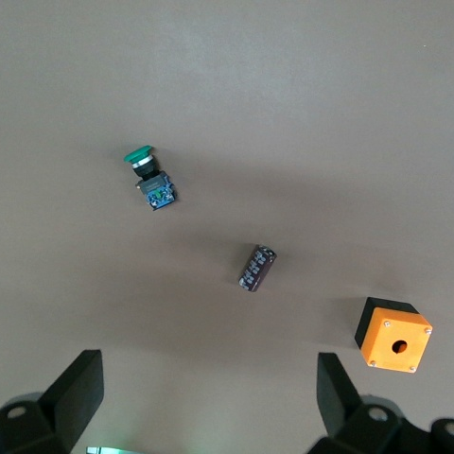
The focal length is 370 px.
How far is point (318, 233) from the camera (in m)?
0.517
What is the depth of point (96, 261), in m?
0.530
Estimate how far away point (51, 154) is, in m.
0.484
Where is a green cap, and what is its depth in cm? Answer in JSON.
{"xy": [142, 153], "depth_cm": 45.4}
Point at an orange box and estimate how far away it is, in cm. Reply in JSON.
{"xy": [393, 333], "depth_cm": 49.5}
